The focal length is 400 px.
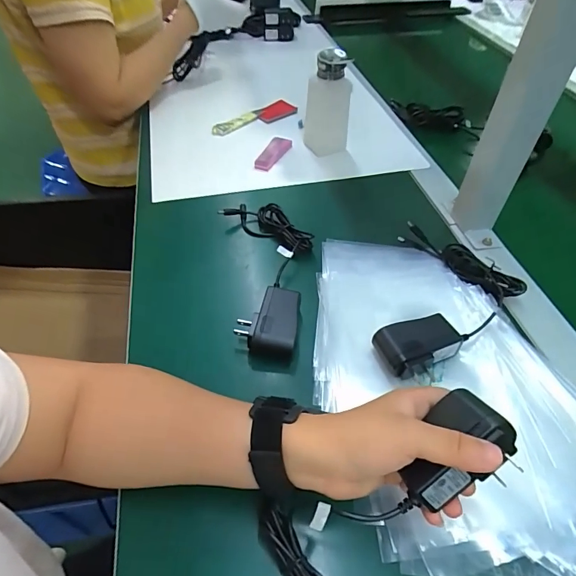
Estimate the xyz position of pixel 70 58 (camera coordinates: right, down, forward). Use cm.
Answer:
(-32.5, -34.2, 59.8)

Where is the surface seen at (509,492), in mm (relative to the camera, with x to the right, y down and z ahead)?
(169, 156, 307)

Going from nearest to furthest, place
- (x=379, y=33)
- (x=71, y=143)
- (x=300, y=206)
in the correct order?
(x=300, y=206) < (x=71, y=143) < (x=379, y=33)

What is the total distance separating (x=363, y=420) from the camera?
25.6 cm

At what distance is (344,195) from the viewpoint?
1.974 feet

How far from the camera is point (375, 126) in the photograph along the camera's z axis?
2.283ft

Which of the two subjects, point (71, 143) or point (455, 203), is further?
point (71, 143)

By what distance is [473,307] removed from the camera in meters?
0.416

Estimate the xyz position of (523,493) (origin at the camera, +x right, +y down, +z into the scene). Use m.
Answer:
(0.179, 0.157, 0.306)

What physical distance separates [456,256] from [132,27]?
63.9cm

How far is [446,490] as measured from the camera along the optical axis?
0.816ft

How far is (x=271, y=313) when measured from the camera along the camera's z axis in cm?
38.8

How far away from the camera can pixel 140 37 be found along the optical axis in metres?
0.682

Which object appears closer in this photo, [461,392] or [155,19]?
[461,392]

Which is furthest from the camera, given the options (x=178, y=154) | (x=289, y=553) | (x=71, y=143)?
(x=71, y=143)

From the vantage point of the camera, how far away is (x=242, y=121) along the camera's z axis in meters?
0.681

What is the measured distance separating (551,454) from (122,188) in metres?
0.822

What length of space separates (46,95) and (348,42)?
835 millimetres

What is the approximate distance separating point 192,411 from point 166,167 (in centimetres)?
52.7

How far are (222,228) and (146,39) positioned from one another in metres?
0.405

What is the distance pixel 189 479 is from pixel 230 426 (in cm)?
5.0

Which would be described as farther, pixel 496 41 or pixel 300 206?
pixel 496 41

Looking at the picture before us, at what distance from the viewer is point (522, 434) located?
0.329 m
